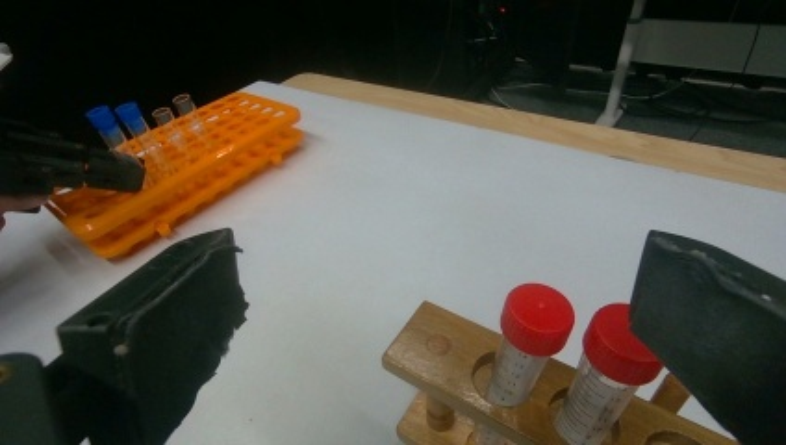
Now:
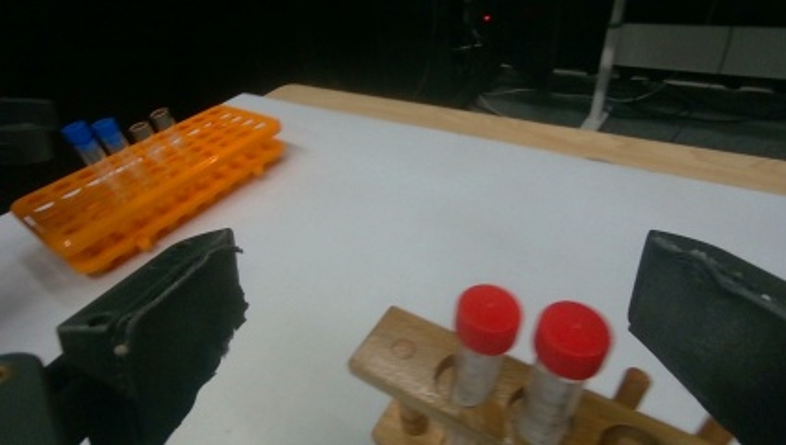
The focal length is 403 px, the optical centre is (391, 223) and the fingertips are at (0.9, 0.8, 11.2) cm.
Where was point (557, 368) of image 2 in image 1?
[610, 372]
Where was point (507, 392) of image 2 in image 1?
[547, 392]
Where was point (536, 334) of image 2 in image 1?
[586, 336]
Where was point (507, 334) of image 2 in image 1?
[558, 335]
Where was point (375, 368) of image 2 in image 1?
[410, 363]
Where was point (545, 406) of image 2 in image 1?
[590, 410]
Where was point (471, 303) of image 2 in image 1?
[521, 302]
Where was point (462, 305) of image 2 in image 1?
[511, 303]
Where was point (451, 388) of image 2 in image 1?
[487, 386]
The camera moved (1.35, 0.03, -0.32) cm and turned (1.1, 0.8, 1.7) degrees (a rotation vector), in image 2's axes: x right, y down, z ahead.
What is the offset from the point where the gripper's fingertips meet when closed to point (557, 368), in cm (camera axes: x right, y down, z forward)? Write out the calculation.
Match in image 1: (610, 372)
Lens distortion: small
Corrected for the turn = (610, 372) rotated by (-1.1, -0.8, -1.7) degrees = (609, 373)
Disparity in x = 609 - 557 = 52 px
Pixels from centre = 609 - 391 = 218 px
Depth = (focal length · move right - pixels from centre · move ahead) / disparity = (403 · 1.35 - 218 · (-0.32)) / 52 = (544.05 - (-69.76)) / 52 = 613.81 / 52 = 11.8 cm
Right of the camera = (x - centre x) · depth / focal length = (557 - 391) · 11.8 / 403 = 4.9 cm
Down from the camera = (y - centre y) · depth / focal length = (368 - 223) · 11.8 / 403 = 4.2 cm
Offset = (right, down, depth) - fingertips = (4.9, 4.2, 11.8) - (0.9, 0.8, 11.2) = (4.0, 3.4, 0.6) cm
Between the fingers? no
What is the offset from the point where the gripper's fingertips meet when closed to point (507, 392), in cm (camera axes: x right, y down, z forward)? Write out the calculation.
Match in image 1: (547, 392)
Lens distortion: small
Corrected for the turn = (547, 392) rotated by (-1.1, -0.8, -1.7) degrees = (547, 396)
Disparity in x = 547 - 507 = 40 px
Pixels from centre = 547 - 391 = 156 px
Depth = (focal length · move right - pixels from centre · move ahead) / disparity = (403 · 1.35 - 156 · (-0.32)) / 40 = (544.05 - (-49.92)) / 40 = 593.97 / 40 = 14.8 cm
Right of the camera = (x - centre x) · depth / focal length = (507 - 391) · 14.8 / 403 = 4.3 cm
Down from the camera = (y - centre y) · depth / focal length = (392 - 223) · 14.8 / 403 = 6.2 cm
Offset = (right, down, depth) - fingertips = (4.3, 6.2, 14.8) - (0.9, 0.8, 11.2) = (3.4, 5.4, 3.6) cm
Between the fingers? no
